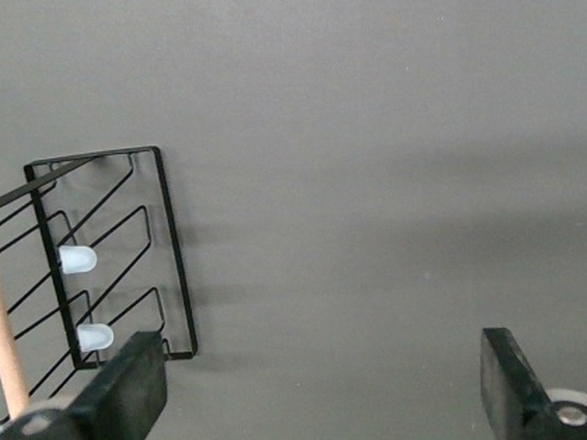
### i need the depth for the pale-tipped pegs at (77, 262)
39.4 cm

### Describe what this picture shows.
A black wire rack with two white-tipped parts and a light wooden stick are at the left of a plain grey surface, with dark gripper fingers at the bottom.

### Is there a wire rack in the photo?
Yes, a wire rack is on the left side.

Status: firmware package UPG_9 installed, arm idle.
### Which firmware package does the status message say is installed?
UPG_9

